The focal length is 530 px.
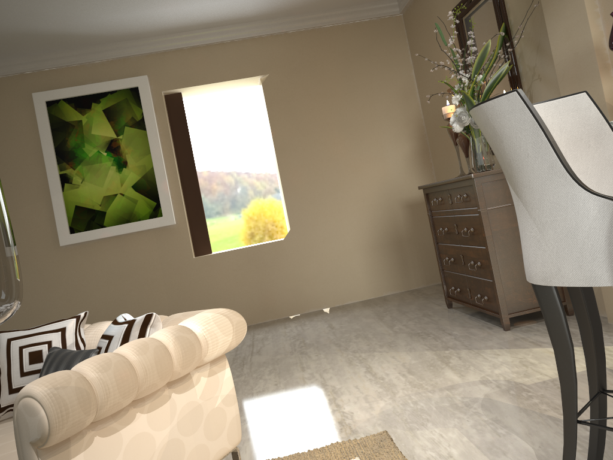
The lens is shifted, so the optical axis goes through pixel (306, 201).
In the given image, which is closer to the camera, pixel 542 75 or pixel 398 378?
pixel 398 378

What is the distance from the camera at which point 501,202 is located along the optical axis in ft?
8.87

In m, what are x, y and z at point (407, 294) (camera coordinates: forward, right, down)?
(4.18, 0.80, 0.73)

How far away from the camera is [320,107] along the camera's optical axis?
14.2 ft

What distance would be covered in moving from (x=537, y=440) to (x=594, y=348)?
0.45m

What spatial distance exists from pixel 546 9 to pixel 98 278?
348 centimetres

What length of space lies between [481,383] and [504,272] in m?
0.80

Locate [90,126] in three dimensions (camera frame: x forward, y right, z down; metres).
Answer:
(4.07, -1.66, -0.57)

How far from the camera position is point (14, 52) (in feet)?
12.9

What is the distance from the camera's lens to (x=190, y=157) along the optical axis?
4.30 metres

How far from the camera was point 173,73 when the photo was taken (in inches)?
165

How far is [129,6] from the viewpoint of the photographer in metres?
3.57

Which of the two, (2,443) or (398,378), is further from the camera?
(398,378)

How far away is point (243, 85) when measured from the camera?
447 centimetres

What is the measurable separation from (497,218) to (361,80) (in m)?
2.07

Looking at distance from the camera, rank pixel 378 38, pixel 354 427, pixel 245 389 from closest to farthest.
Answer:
1. pixel 354 427
2. pixel 245 389
3. pixel 378 38

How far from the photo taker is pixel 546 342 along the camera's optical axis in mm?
2381

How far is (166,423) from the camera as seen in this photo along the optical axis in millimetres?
1292

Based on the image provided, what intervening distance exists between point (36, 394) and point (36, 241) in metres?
3.38

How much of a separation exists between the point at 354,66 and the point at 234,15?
1.04 meters

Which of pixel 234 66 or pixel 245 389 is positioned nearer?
pixel 245 389

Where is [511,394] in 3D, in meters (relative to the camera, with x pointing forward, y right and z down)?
(1.89, 0.73, 0.69)

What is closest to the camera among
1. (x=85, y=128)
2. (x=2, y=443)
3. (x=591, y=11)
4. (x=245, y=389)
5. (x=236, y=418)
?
(x=2, y=443)
